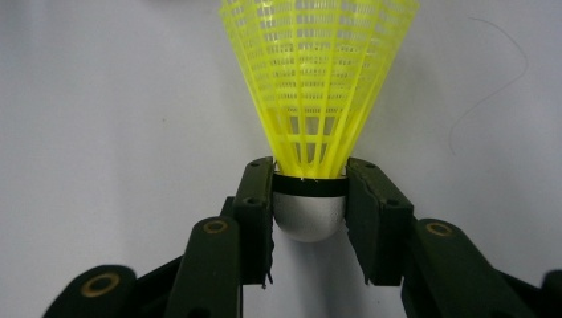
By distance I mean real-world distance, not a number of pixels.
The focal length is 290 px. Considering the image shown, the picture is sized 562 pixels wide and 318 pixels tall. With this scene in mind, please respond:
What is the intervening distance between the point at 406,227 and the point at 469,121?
79 millimetres

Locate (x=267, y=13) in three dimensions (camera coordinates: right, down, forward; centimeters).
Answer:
(-0.3, -3.6, 7.2)

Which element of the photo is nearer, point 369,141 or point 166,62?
point 369,141

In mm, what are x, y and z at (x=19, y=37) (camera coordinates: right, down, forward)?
(-147, -68, 161)

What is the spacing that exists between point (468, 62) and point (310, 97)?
93 mm

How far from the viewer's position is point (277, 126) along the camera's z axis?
8.2 cm

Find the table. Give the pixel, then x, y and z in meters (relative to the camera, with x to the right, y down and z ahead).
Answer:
[100,100], at (-0.092, -0.030, 0.147)

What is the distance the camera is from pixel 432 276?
0.179ft

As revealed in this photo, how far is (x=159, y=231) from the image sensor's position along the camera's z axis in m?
0.129

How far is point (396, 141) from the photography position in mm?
123

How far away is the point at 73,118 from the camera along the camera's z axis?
146mm

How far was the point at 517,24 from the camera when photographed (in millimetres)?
126

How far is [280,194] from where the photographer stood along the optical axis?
8.5 cm

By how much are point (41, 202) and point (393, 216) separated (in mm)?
160

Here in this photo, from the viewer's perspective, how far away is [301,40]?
0.072 m

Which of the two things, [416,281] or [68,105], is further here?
[68,105]

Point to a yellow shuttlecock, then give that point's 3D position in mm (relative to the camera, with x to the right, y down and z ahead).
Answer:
(316, 100), at (9, -16, 77)

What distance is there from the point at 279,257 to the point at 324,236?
0.123 feet

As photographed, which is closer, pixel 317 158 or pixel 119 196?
pixel 317 158
